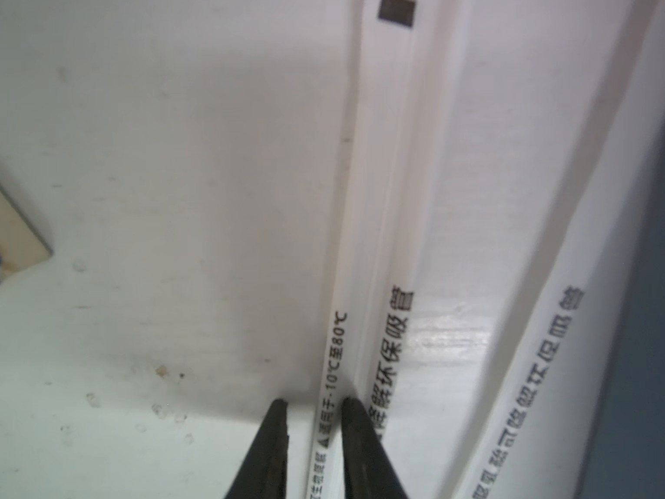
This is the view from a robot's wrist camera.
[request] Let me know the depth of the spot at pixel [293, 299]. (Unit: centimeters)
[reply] Somewhere near 8.4 cm.
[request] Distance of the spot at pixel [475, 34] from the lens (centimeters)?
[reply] Maybe 6.3 cm.
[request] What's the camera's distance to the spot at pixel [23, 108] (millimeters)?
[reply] The depth is 68 mm.
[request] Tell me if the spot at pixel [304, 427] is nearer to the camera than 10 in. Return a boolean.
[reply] true
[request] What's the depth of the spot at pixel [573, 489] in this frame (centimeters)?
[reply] That's 10.4 cm.
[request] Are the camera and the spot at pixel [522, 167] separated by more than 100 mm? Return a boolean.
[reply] false
